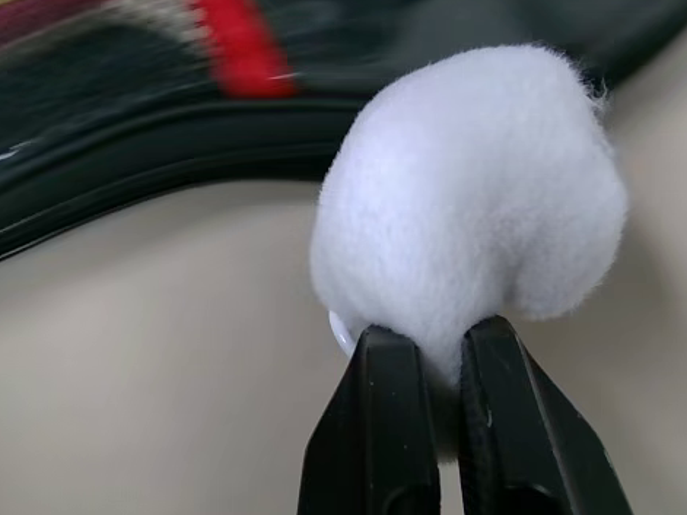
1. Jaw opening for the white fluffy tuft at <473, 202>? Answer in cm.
5.0 cm
